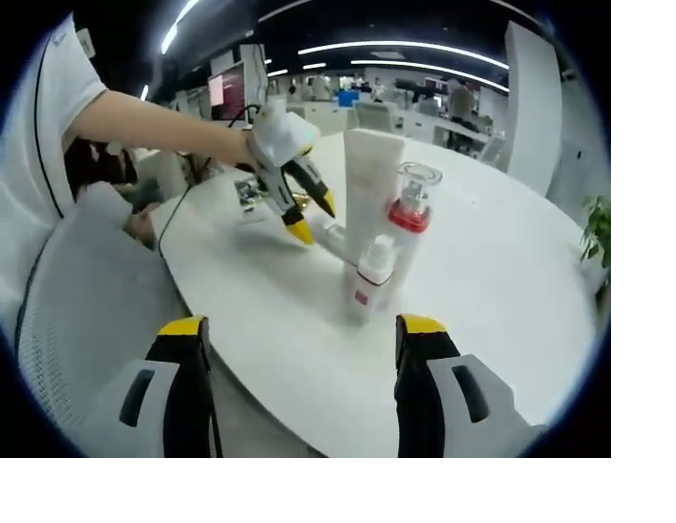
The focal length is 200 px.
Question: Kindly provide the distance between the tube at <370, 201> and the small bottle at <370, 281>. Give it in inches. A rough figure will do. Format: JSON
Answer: {"answer_in": 3}

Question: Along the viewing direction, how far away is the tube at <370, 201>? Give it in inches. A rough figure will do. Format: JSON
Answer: {"answer_in": 7}

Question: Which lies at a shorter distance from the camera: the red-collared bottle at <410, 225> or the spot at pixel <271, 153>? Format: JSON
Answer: {"answer": "red-collared bottle at <410, 225>"}

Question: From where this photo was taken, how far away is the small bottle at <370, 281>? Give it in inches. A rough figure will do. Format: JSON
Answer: {"answer_in": 7}

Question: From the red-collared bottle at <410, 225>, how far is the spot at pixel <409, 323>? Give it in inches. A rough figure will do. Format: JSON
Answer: {"answer_in": 4}

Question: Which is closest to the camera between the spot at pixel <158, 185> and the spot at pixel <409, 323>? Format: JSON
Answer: {"answer": "spot at pixel <409, 323>"}

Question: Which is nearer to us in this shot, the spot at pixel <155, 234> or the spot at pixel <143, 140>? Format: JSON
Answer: {"answer": "spot at pixel <143, 140>"}

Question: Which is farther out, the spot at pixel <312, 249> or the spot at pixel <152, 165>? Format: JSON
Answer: {"answer": "spot at pixel <152, 165>"}

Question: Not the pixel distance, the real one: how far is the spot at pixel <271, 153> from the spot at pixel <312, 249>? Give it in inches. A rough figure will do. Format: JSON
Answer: {"answer_in": 6}

